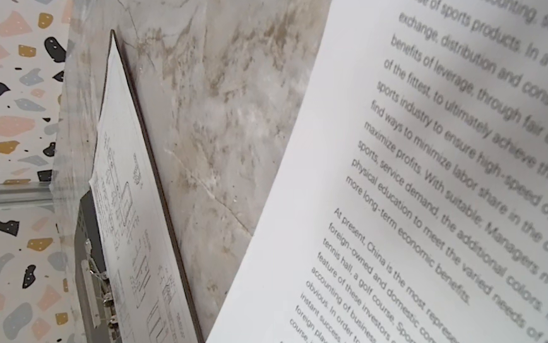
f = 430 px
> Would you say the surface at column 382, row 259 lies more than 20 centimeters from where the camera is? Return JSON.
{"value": false}
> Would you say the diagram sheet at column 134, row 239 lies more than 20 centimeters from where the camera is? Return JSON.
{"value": true}
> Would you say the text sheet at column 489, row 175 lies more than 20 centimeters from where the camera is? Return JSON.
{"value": false}
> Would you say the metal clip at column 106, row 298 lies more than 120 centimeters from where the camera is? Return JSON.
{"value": false}
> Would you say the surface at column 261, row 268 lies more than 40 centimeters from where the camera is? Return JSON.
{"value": false}
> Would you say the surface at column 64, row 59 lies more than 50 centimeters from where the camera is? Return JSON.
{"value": true}
